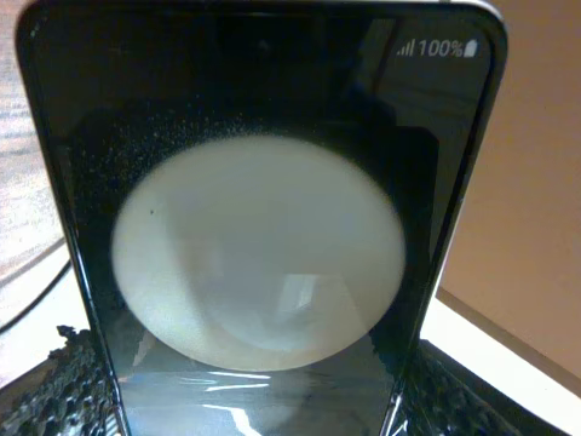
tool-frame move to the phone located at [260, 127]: Right 0.1 centimetres, up 5.7 centimetres, back 0.5 centimetres.
